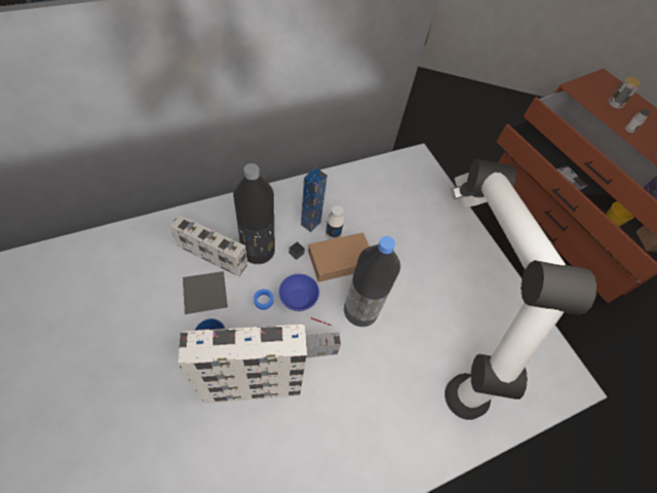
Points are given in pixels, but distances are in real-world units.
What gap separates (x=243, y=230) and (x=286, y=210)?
9.59 inches

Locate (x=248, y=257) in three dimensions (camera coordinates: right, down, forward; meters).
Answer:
(-0.201, 0.027, 1.077)

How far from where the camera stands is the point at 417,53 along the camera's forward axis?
50.63 inches

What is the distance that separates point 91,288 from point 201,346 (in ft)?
1.63

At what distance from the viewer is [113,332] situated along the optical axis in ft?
3.19

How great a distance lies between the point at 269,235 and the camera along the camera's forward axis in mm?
1016

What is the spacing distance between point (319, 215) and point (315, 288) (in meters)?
0.21

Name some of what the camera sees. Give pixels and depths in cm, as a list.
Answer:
- box (313, 198): 104.6 cm
- tile (204, 293): 104.2 cm
- bottle (372, 282): 84.7 cm

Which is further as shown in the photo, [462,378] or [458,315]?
[458,315]

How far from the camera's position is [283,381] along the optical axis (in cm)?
82.2

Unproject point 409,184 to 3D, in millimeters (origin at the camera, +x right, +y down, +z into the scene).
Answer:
(245, -189, 1298)

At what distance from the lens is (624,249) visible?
5.603 feet

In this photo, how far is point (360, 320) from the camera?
39.57 inches

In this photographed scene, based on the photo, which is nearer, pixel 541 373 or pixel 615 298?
pixel 541 373

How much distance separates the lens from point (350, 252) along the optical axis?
110.0 cm

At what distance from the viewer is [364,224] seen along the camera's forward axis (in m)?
1.20

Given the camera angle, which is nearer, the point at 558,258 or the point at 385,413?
the point at 558,258

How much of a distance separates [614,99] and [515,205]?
5.023 feet
